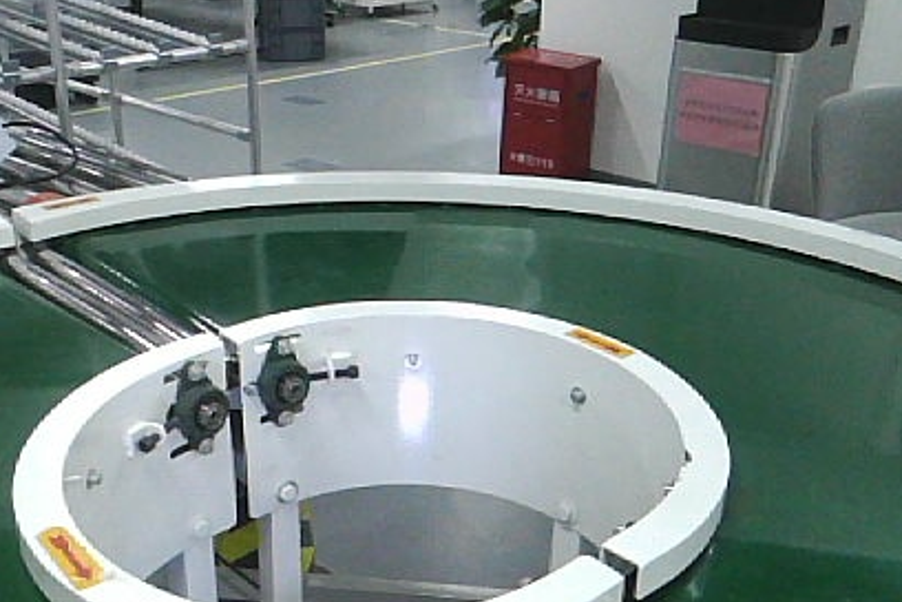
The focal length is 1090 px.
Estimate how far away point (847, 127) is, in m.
2.17
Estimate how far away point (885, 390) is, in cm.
115.0
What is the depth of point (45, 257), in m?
1.59
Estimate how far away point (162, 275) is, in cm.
144.7
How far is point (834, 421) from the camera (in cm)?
111.4
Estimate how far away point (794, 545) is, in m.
0.91
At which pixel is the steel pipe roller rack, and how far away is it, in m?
(58, 9), 2.340 m
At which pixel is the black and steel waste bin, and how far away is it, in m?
(746, 78), 3.256 m
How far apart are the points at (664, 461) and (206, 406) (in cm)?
46.5
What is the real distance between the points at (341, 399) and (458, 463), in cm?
16.6
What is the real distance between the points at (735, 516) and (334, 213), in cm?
95.3
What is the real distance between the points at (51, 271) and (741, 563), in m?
1.07
